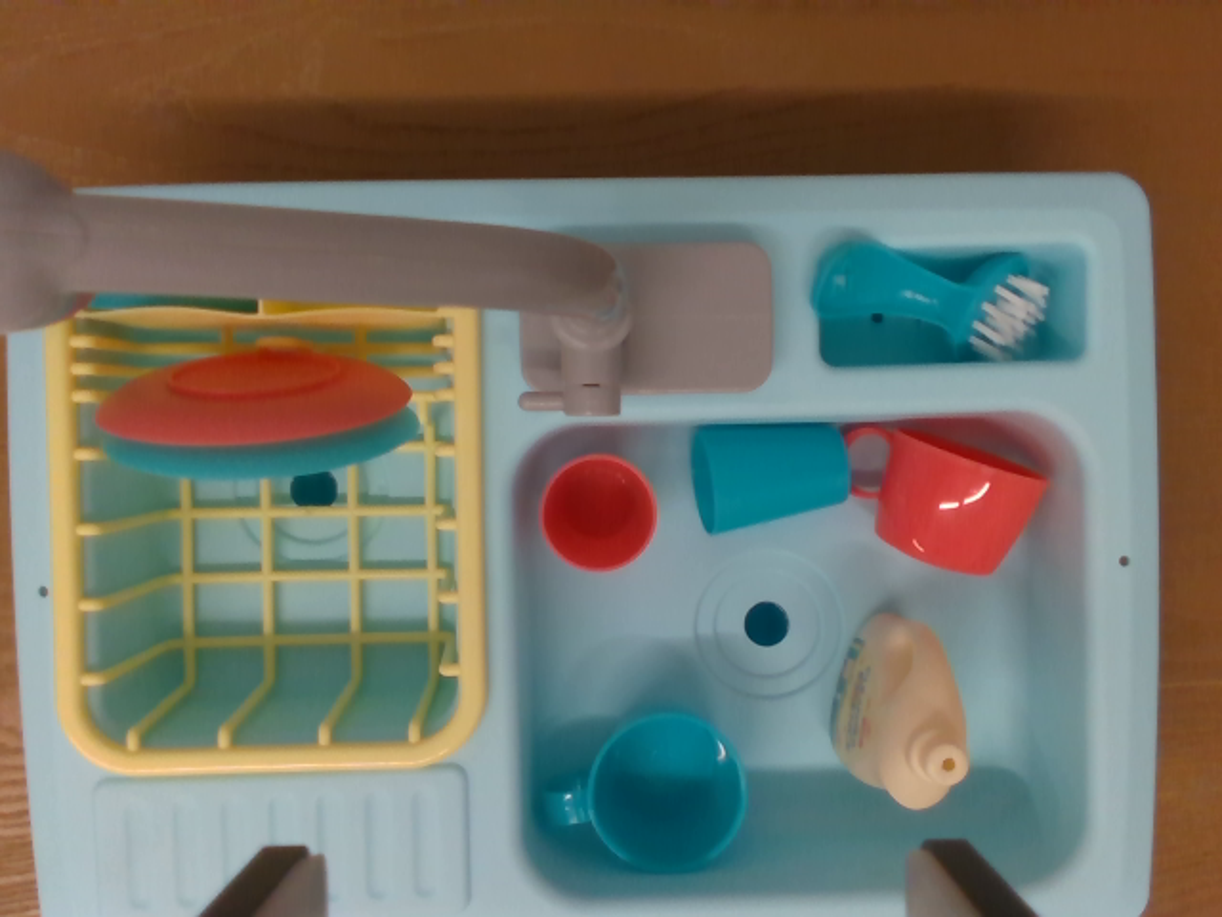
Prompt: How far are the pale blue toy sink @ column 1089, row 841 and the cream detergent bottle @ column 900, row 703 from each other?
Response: Around 8.8 cm

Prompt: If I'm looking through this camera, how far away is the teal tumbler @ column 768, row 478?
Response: Around 42.6 cm

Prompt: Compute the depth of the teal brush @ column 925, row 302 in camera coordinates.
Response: Around 40.7 cm

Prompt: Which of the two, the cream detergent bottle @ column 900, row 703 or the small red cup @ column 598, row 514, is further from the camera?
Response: The small red cup

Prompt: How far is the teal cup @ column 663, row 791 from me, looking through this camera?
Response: Around 45.8 cm

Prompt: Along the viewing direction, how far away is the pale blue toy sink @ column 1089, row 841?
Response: Around 41.1 cm

